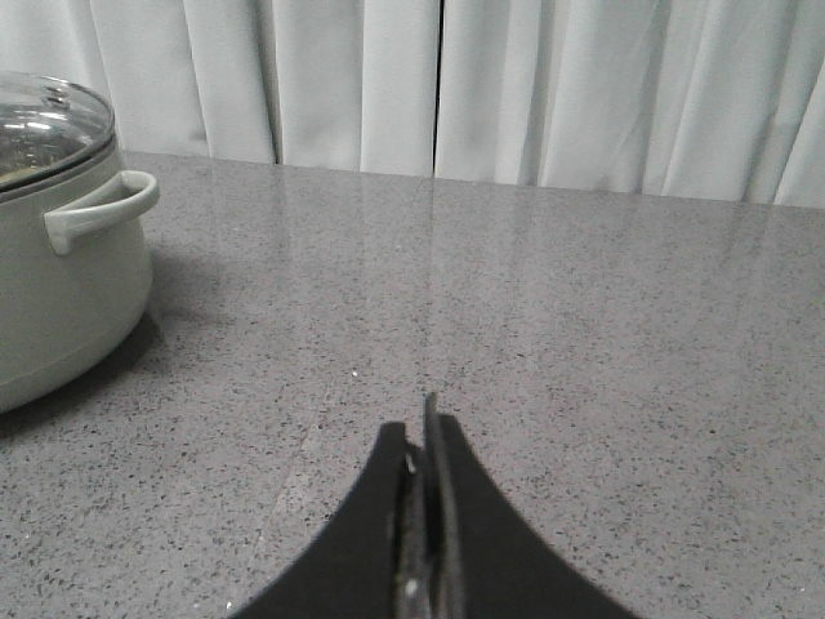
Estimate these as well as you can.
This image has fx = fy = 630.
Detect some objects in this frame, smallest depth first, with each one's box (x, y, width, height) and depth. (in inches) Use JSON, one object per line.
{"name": "gray pot with lid", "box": [0, 72, 159, 341], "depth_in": 14.2}
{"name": "white curtain", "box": [0, 0, 825, 206], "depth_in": 26.4}

